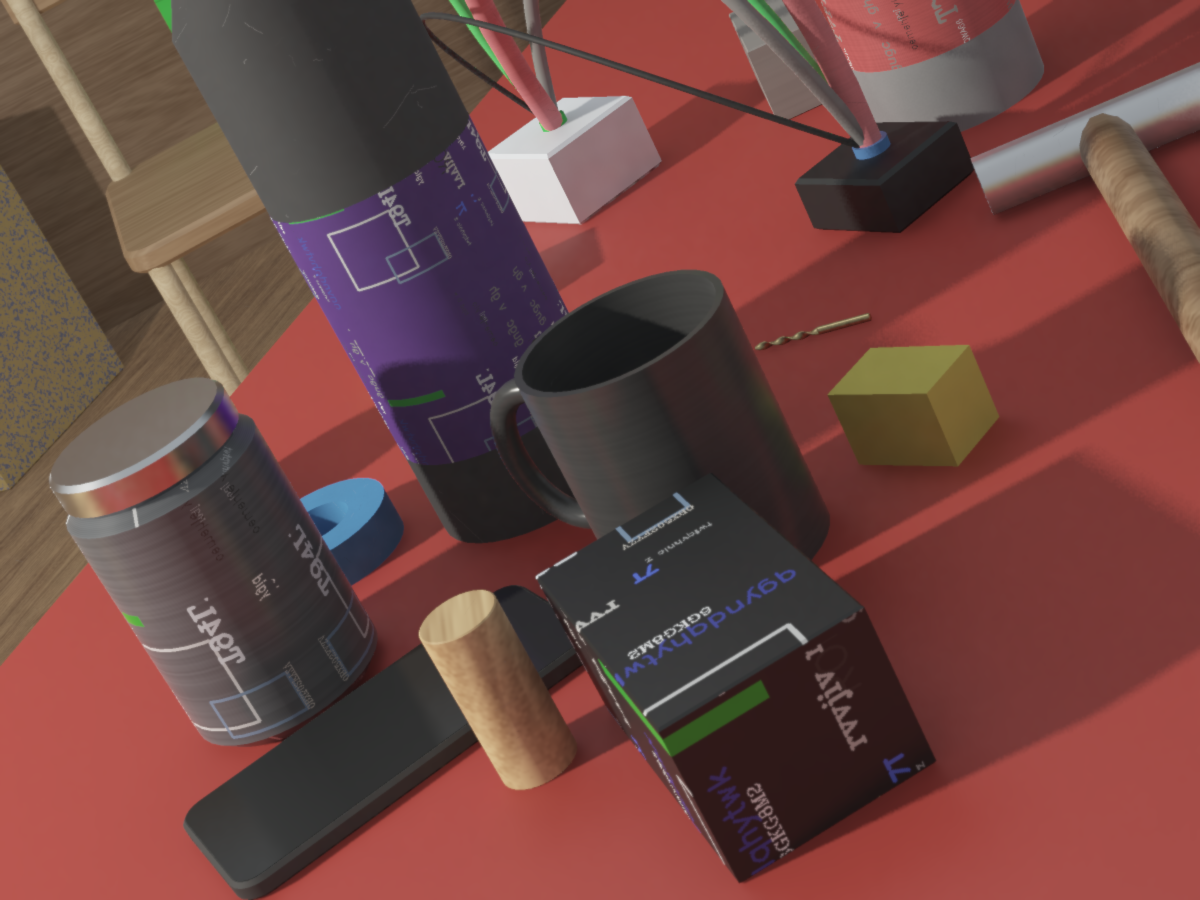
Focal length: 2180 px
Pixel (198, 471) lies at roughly 78.6 centimetres from the camera.
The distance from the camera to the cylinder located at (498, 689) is 70.7 centimetres.
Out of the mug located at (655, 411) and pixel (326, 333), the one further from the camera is pixel (326, 333).
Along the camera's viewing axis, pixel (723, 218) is 108.7 centimetres out.
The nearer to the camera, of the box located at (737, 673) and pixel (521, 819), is the box located at (737, 673).
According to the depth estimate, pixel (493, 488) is 87.8 centimetres from the camera.
